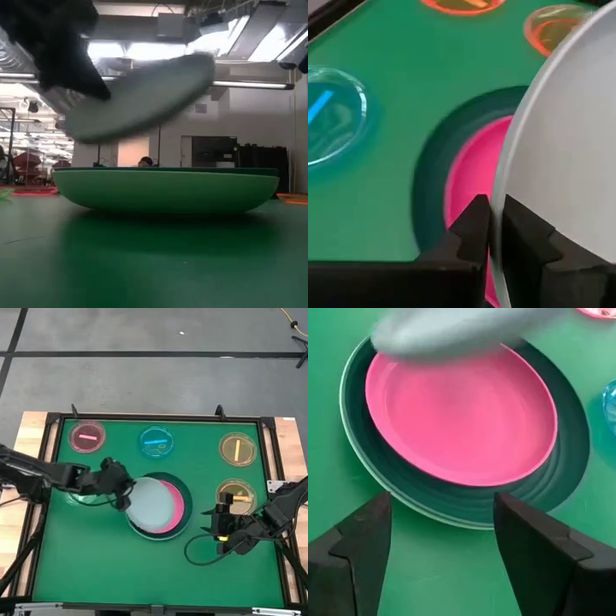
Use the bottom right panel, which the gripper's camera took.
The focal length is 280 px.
<question>What is the true 3D distance from the pink plate at (x=461, y=414) to the dark green plate at (x=568, y=446)?</question>
<answer>Looks like 113 mm.</answer>
<question>Is the spot at pixel (x=317, y=525) farther from the camera than the dark green plate at (x=568, y=446), or is it the other way around?</question>
<answer>The more distant is the dark green plate at (x=568, y=446).</answer>
<question>For the spot at pixel (x=492, y=361) and the spot at pixel (x=562, y=479), which is farther from the camera?</question>
<answer>The farther one is the spot at pixel (x=492, y=361).</answer>
<question>From the spot at pixel (x=610, y=366), how far is the spot at pixel (x=497, y=587)?</question>
<answer>Close to 396 mm.</answer>
<question>Let me know the depth of the spot at pixel (x=497, y=587).</question>
<answer>It's roughly 251 mm from the lens.</answer>
